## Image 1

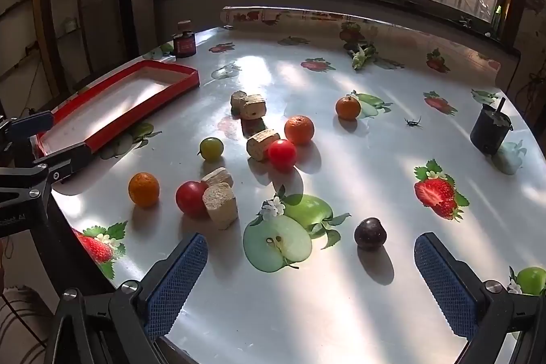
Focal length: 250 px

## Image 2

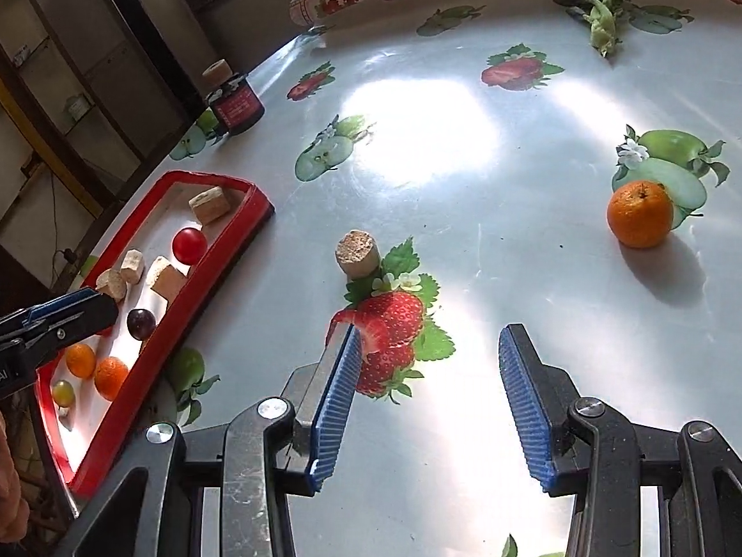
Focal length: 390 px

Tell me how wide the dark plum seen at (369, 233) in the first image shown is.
2.6 centimetres
